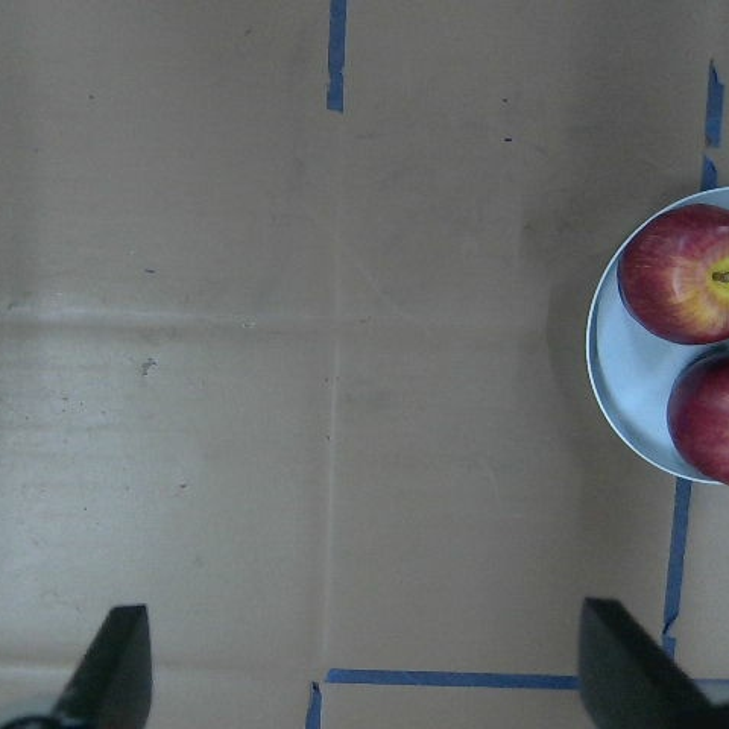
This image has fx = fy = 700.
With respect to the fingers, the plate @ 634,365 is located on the right.
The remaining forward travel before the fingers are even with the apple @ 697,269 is 8.9 inches.
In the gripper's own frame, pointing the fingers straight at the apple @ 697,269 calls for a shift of 7.8 inches to the right and 3.5 inches up.
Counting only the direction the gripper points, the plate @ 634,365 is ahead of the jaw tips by 11.4 inches.
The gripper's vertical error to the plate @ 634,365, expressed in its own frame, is 1.2 inches up.
